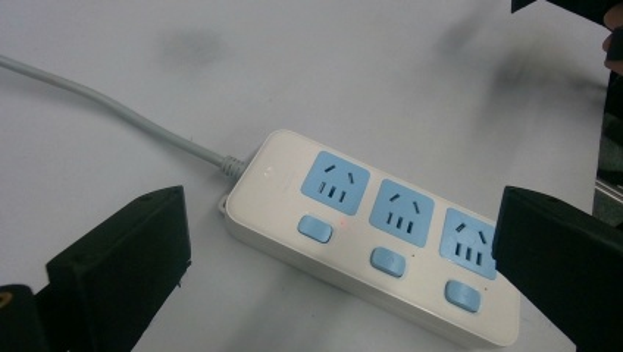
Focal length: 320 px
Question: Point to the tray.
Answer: I can't tell, because I don't see any tray.

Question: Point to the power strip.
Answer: 368,226

